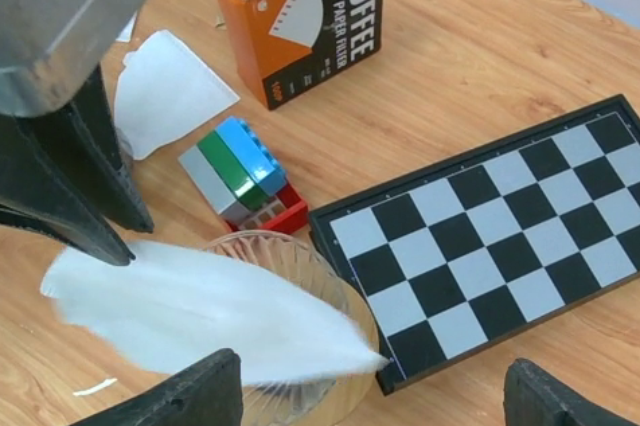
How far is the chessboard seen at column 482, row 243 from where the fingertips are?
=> approx 0.340 m
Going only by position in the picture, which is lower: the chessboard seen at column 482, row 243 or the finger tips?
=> the finger tips
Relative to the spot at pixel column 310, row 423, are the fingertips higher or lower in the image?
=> higher
